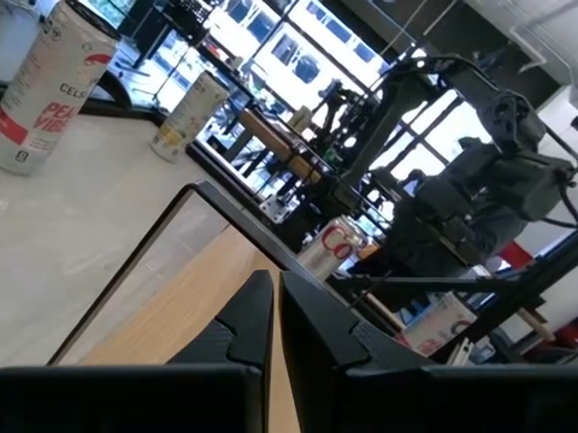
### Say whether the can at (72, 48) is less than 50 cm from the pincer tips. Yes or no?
Yes.

